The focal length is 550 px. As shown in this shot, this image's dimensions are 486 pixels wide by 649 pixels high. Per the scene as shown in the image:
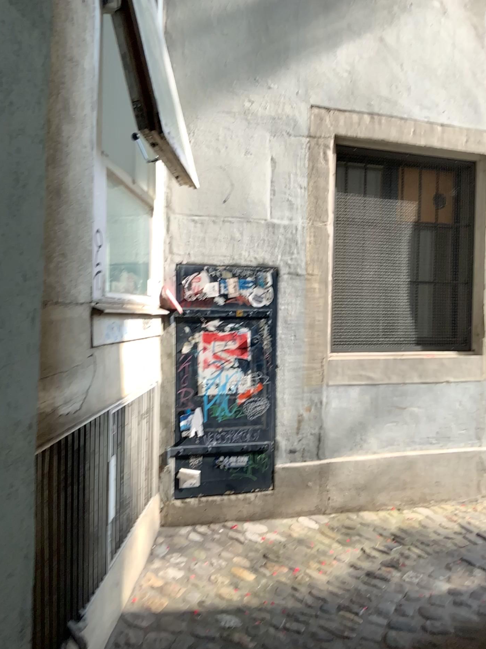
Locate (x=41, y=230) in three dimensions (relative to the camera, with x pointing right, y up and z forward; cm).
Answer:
(-49, 23, 135)

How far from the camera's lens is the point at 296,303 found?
3.18 metres

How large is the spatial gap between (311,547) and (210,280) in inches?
58.3

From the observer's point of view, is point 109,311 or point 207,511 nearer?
point 109,311

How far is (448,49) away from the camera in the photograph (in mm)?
3450

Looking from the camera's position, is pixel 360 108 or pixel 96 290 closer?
pixel 96 290

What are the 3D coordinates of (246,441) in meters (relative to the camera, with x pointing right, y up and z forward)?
(0.02, -0.65, 3.09)

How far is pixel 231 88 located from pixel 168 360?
1.51 meters

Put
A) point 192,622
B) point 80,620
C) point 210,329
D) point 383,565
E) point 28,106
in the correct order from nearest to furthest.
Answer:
point 28,106, point 80,620, point 192,622, point 383,565, point 210,329

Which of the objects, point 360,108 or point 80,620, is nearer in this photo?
point 80,620

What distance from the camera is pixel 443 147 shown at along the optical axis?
3.45 meters

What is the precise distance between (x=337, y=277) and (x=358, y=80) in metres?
1.16

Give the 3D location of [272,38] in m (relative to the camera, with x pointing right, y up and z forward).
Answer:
(0.16, 1.58, 3.06)

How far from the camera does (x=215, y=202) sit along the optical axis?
2.99m

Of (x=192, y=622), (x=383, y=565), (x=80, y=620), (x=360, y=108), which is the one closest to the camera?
(x=80, y=620)

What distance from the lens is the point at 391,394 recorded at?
340cm

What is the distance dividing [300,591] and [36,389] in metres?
1.66

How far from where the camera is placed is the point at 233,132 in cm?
301

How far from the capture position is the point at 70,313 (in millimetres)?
1638

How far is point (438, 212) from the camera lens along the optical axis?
3701 millimetres

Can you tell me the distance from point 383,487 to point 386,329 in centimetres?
97

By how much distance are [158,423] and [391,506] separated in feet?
5.06

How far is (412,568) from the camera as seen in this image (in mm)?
2654
